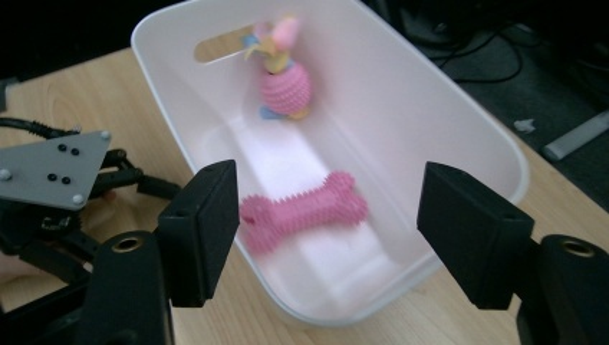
<question>What is the depth value of the bin at column 461, row 121? Roughly is fine. Not visible? Then just say null.</question>
<answer>225 millimeters</answer>
<question>Check: the ball toy nearer than 100 millimeters to camera? True or false? Not visible? Then just say null.</question>
<answer>false</answer>
<question>which one is more distant the surface at column 507, row 36 or the surface at column 183, row 184</question>
<answer>the surface at column 507, row 36</answer>
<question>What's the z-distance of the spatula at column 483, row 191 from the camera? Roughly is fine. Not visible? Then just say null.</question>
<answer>null</answer>
